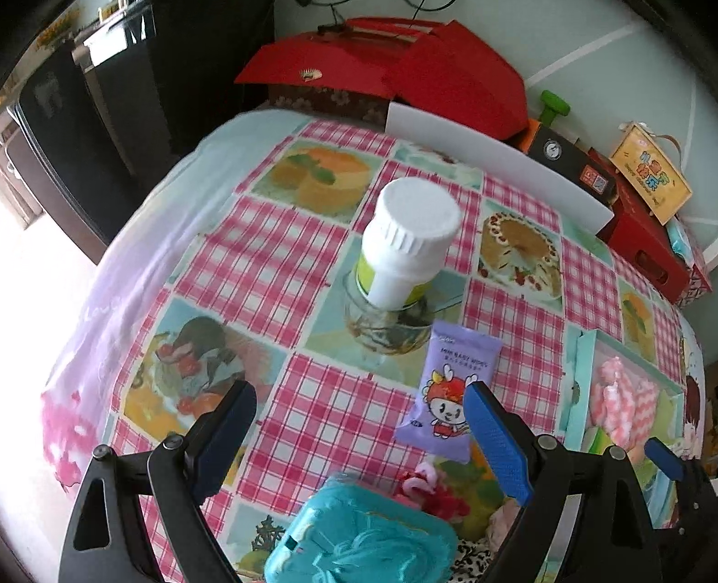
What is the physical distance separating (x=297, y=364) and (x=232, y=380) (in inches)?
2.07

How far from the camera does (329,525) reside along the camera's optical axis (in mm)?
90

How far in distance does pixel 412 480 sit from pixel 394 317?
0.129 meters

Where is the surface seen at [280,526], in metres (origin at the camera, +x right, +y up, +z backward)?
(-0.058, -0.170, -0.146)

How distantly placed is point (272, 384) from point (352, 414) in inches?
2.50

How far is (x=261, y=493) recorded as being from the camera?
155mm

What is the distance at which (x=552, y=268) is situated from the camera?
0.274 m

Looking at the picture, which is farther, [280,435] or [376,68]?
[376,68]

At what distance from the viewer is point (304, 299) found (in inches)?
8.95

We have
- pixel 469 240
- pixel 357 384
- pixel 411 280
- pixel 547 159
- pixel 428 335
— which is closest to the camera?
pixel 411 280

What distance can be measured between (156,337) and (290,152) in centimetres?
25.3

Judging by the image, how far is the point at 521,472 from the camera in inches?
2.24

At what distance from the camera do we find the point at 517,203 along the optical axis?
0.309 m

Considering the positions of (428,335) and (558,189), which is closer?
(428,335)

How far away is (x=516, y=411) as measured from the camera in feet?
0.650

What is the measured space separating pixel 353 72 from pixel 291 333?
421 mm

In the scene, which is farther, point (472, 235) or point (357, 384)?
point (472, 235)

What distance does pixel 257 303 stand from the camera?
0.220 metres

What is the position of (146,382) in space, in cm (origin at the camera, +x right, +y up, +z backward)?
(-17.4, -7.1, -17.2)

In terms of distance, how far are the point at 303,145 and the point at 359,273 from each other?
21.0 centimetres

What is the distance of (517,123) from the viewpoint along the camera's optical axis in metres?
0.303

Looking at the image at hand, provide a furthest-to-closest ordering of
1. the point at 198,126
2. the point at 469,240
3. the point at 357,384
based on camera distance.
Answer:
the point at 198,126 → the point at 469,240 → the point at 357,384

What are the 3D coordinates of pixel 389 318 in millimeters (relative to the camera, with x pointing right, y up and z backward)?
(25, -22, -230)
